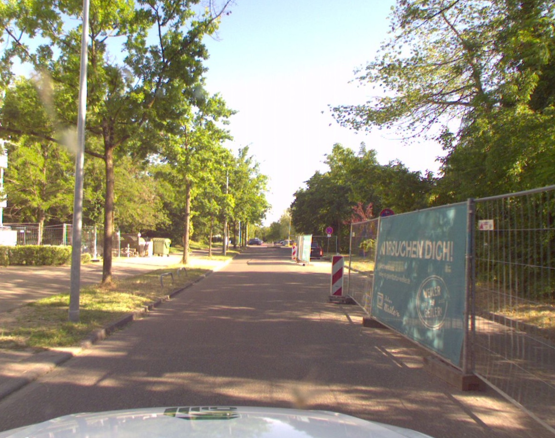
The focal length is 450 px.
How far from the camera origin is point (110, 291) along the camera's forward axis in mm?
10887

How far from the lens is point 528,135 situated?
10.7 meters

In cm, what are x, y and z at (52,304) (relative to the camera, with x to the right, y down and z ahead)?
(-482, 180, 875)

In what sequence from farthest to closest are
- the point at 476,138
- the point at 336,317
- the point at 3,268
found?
the point at 3,268
the point at 476,138
the point at 336,317

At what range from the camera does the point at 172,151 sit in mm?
22158

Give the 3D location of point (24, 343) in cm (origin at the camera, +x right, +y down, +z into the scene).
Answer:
(-359, 174, 572)

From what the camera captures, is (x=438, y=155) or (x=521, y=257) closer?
(x=521, y=257)

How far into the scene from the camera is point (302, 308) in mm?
10276

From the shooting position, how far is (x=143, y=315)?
29.4 feet

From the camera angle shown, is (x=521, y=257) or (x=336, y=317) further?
(x=521, y=257)

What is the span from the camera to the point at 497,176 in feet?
37.1

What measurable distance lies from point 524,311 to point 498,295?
2386 millimetres

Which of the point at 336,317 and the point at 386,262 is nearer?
the point at 386,262

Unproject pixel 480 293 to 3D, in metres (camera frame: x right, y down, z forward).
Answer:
(5.29, 2.02, 13.39)

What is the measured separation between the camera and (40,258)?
1846cm

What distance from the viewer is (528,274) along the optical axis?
12628 mm

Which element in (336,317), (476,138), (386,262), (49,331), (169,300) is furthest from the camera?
(476,138)

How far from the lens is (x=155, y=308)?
9856 mm

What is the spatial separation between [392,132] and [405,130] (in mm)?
880

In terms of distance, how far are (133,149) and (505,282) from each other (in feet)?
62.6

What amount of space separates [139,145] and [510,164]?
19473mm

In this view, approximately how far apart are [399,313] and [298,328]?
172 centimetres

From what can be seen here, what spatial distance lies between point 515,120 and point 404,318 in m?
6.16
